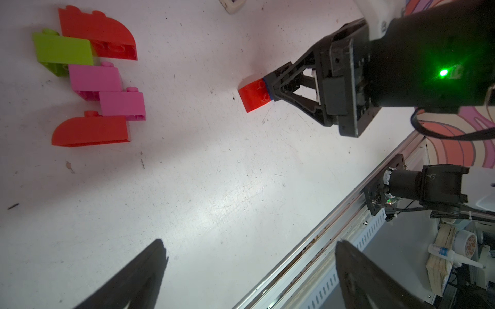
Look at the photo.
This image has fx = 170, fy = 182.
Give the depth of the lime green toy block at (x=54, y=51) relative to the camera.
I'd say 128 mm.
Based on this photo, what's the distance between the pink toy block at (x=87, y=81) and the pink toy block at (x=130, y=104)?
approx 31 mm
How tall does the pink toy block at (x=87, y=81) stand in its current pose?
Its top is 31 mm up.
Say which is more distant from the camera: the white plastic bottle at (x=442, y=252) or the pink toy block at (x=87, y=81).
That would be the white plastic bottle.
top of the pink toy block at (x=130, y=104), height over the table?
Its top is 31 mm up.
